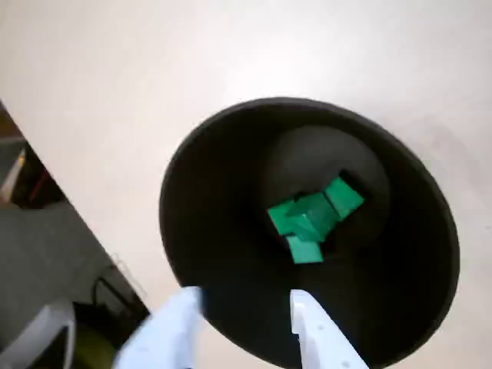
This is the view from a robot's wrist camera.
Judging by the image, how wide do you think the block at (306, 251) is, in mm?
23 mm
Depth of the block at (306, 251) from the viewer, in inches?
8.4 in
